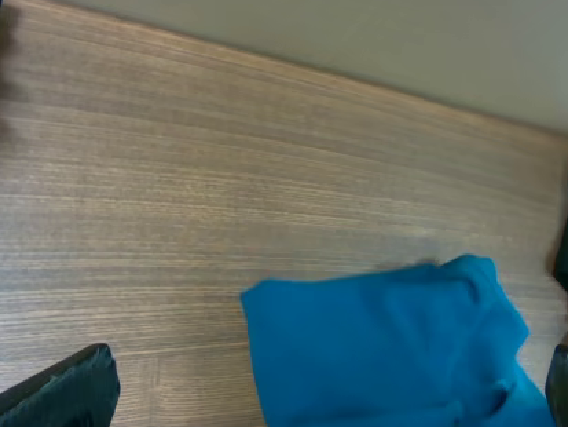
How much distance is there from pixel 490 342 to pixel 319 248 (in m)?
0.185

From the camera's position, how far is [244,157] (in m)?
0.400

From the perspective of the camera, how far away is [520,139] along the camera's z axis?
1.834 feet

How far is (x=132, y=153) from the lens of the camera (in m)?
0.367

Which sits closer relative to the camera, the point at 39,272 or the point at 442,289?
the point at 39,272

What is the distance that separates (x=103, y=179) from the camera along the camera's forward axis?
351mm

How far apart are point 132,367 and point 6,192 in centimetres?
14.7

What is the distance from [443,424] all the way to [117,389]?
0.343 m

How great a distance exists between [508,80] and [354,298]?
12.48 inches

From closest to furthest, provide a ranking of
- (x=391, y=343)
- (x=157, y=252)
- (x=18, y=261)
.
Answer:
1. (x=18, y=261)
2. (x=157, y=252)
3. (x=391, y=343)

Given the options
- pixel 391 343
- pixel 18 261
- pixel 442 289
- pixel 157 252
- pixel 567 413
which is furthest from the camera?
pixel 442 289

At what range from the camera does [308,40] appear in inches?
16.93

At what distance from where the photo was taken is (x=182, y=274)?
34.5cm

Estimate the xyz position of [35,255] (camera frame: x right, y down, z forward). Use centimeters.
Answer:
(-16.4, 2.8, 31.7)

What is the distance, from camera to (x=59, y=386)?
81 mm

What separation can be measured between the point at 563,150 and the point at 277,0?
45.9 centimetres

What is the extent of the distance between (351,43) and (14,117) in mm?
292

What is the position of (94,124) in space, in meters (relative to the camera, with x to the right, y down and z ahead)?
(-0.146, -0.069, 0.364)

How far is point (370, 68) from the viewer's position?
18.50 inches

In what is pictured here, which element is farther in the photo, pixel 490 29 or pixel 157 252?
pixel 490 29

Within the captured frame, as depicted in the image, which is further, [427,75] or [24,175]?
[427,75]

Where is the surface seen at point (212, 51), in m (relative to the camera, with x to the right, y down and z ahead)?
(-0.066, -0.153, 0.430)

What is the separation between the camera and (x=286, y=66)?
456mm
